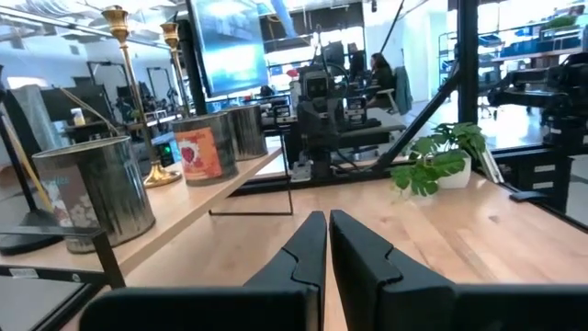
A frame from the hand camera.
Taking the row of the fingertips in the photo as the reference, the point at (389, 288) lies below it.
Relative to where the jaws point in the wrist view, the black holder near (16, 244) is 0.11 m down.
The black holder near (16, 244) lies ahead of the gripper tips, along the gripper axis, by 0.14 m.
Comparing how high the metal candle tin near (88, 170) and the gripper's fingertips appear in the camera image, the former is higher.
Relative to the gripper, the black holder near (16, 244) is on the left.
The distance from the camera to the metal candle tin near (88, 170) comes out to 0.25 m.
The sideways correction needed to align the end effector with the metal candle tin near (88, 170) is 0.19 m to the left.
